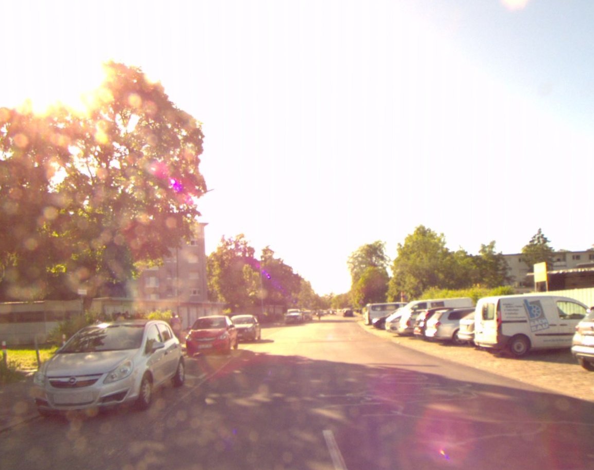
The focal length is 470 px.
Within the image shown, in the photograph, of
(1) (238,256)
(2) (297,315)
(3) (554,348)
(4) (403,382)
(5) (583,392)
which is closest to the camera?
(5) (583,392)

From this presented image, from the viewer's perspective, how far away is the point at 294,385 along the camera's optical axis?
1002 cm

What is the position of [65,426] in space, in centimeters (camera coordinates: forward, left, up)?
(708, 363, -300)

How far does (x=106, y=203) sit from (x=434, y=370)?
1914cm

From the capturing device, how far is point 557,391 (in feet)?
28.1

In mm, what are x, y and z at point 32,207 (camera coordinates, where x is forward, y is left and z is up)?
(15485, 8387, 768)

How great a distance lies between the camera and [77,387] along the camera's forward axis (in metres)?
6.64

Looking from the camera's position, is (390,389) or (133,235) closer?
(390,389)

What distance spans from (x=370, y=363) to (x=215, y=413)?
23.2 feet

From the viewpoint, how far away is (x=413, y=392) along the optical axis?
8.70 meters

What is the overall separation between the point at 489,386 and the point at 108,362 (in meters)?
7.28

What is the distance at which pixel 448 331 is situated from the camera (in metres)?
18.0

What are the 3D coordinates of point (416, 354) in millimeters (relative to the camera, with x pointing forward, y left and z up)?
(16202, -4319, -4268)

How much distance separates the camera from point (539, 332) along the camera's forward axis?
12876 millimetres

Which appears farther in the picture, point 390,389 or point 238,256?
point 238,256

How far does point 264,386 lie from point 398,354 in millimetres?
7590

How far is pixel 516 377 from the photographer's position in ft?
33.8

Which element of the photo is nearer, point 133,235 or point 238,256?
point 133,235

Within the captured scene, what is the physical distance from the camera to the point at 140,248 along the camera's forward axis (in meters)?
21.8

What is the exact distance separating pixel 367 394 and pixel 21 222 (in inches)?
508

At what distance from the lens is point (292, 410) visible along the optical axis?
7451 millimetres

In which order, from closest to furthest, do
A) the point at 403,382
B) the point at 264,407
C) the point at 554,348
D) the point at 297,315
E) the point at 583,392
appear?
the point at 264,407 < the point at 583,392 < the point at 403,382 < the point at 554,348 < the point at 297,315

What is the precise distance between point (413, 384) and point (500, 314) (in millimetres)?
4826
